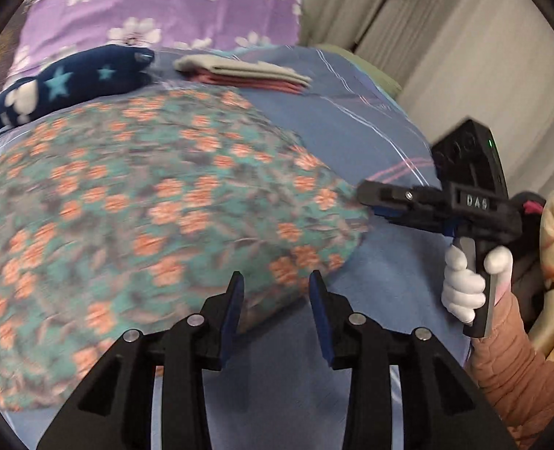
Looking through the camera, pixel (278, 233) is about 171 mm away.
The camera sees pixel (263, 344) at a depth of 128 mm.
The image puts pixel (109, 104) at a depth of 200 mm.
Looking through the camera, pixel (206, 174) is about 186 mm away.
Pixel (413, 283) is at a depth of 205 mm.
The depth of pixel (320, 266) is 168 mm.
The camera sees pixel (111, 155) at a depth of 163 mm.
